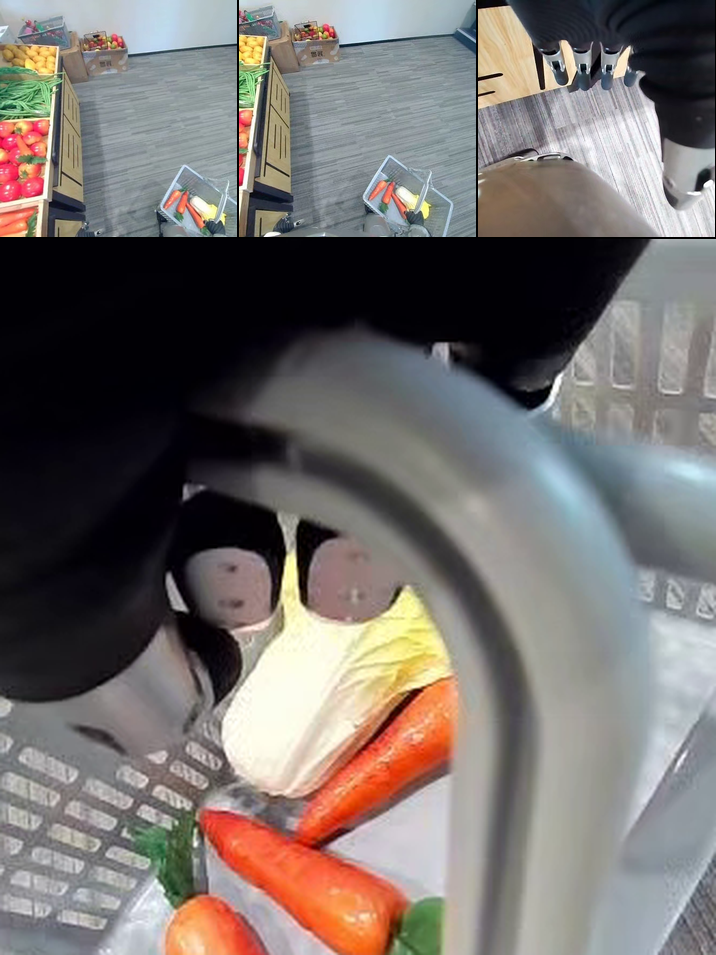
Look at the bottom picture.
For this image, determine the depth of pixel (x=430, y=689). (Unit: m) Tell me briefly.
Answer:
Pixel (x=430, y=689) sits about 0.344 metres away.
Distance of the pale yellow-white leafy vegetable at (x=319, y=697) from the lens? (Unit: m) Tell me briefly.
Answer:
0.334 metres, roughly.
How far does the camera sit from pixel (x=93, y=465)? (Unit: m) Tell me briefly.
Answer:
Somewhere near 0.059 metres.
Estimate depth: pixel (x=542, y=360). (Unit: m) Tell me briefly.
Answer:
About 0.087 metres from the camera.
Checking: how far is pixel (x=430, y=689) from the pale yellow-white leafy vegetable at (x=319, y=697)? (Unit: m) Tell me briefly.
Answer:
I get 0.058 metres.
